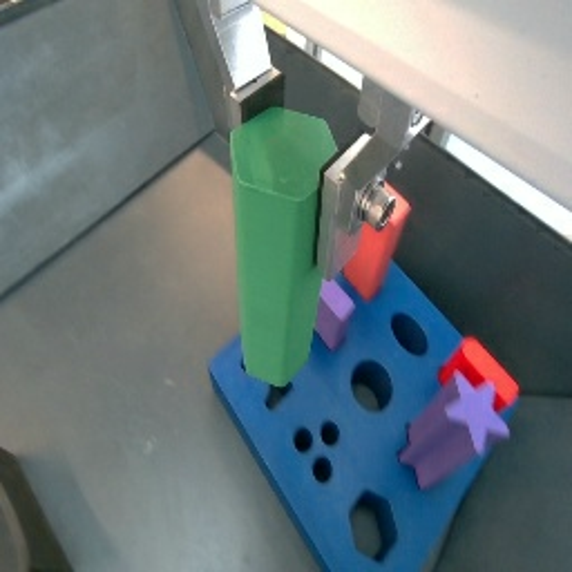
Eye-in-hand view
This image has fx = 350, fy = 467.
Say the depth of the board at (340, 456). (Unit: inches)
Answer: Around 13 inches
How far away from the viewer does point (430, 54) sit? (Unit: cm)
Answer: Around 6 centimetres
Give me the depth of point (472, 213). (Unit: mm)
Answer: Around 356 millimetres
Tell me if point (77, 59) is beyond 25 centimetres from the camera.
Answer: Yep
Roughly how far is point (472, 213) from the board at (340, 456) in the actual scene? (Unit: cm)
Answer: Around 23 centimetres
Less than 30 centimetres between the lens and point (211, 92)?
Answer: Nope
